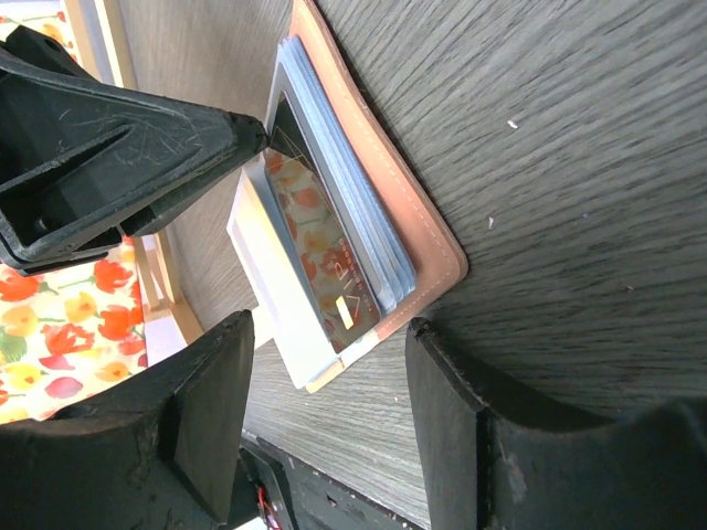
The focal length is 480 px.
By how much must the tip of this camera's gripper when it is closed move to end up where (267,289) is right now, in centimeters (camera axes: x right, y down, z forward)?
(-3.4, -0.8, 8.1)

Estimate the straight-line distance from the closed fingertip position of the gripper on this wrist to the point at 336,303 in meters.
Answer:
0.024

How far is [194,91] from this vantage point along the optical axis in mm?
292

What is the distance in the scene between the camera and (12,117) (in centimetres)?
15.7

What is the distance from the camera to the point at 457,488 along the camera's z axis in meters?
0.087

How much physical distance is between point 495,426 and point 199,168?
0.126 meters

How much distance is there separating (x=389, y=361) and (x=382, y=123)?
0.284ft

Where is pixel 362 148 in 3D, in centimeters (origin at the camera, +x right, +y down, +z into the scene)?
(0.3, -3.4, 14.0)

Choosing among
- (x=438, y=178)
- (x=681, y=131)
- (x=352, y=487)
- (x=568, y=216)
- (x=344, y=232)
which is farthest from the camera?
(x=352, y=487)

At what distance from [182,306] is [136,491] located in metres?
0.539

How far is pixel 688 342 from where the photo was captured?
8.3 centimetres

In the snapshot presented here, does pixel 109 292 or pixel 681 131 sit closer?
pixel 681 131

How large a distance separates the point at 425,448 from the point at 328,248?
75 millimetres

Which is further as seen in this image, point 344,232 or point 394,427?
point 394,427

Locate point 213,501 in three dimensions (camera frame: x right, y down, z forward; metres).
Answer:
(-0.030, 0.050, 0.099)

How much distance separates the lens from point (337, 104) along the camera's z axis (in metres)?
0.144

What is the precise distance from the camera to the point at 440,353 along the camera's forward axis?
4.30 inches

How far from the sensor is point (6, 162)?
15.5 centimetres

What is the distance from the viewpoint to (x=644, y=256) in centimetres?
8.5

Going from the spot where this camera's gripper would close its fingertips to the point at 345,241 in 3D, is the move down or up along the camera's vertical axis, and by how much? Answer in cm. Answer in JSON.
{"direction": "up", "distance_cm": 2.7}

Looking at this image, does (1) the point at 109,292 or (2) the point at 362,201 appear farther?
(1) the point at 109,292

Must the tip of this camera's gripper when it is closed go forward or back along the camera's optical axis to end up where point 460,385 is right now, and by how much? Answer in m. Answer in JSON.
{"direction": "back", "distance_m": 0.059}

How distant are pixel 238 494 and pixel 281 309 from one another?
291 millimetres

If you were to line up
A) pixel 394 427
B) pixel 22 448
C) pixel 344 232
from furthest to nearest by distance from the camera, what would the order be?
pixel 394 427, pixel 344 232, pixel 22 448

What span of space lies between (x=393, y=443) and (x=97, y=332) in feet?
1.161

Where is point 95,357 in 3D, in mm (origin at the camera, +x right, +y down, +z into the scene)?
(-240, 86, 433)

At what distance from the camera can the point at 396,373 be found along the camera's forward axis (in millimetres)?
176
